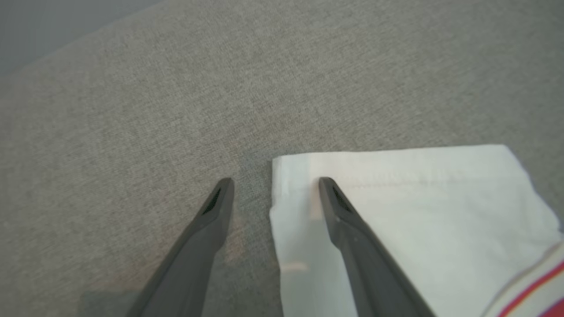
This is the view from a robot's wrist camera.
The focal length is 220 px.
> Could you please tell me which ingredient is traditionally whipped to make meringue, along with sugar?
Egg whites
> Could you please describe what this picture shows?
Two dark gripper fingers are positioned over a piece of white fabric with a stitched hem, lying on a grey textured surface, with a bit of red and white at the lower right.
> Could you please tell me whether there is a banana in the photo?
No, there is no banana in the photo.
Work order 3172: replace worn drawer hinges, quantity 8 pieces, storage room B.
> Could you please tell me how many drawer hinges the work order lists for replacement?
8 pieces
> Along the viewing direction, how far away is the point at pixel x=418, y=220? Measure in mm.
108 mm
